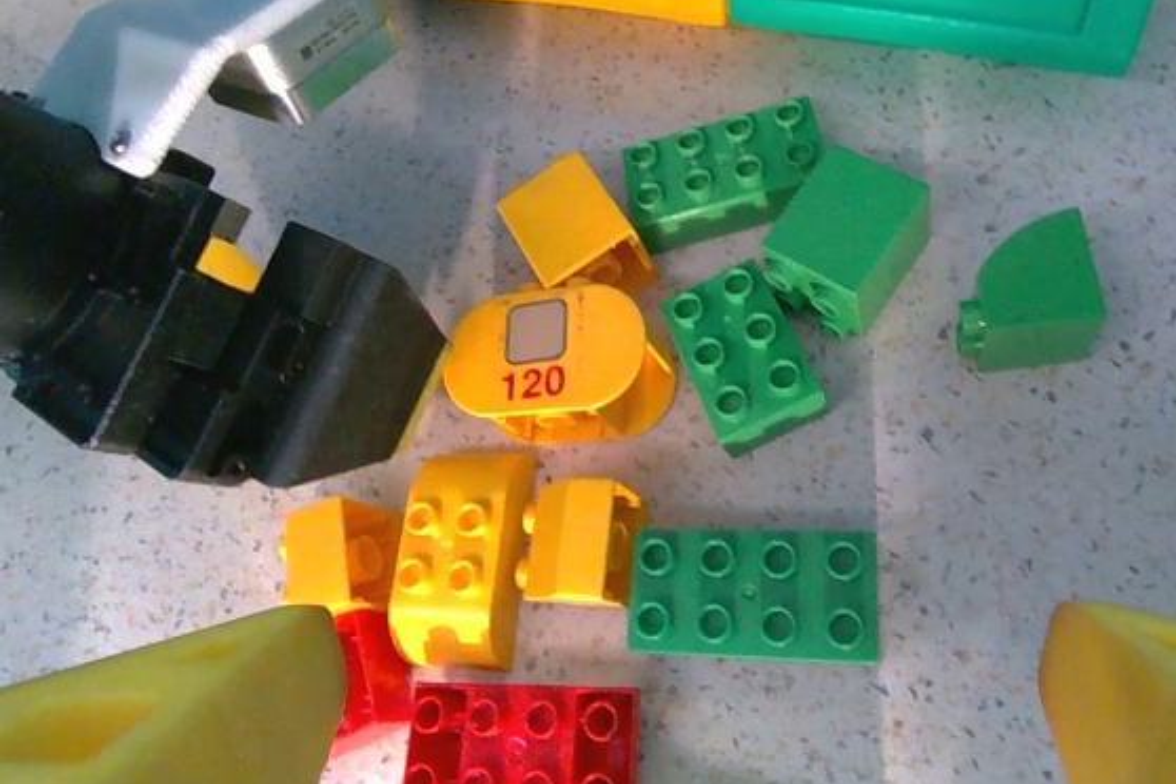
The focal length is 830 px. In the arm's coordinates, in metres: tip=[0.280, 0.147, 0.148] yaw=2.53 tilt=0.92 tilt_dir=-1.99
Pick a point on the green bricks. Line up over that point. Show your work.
Green bricks: at (755, 591)
Where the gripper would land: (818, 690)
Error right in the picture ≈ -0.011 m
Error up in the picture ≈ 0.023 m
Picture right, in the arm's axes = (cos(yaw), sin(yaw)) = (cos(2.53), sin(2.53)) = (-0.819, 0.574)
Picture up, in the arm's axes = (-sin(yaw), cos(yaw)) = (-0.574, -0.819)
Move = error right × picture right + error up × picture up = -0.011 × (-0.819, 0.574) + 0.023 × (-0.574, -0.819) = (-0.004, -0.025) m
Goal = tip + move = (0.280, 0.147) + (-0.004, -0.025) = (0.276, 0.122) m
Distance to move = √((-0.004)² + (-0.025)²) = 0.025 m
Already lined up (within 0.02 m)? 0.025 ≥ 0.02, so no
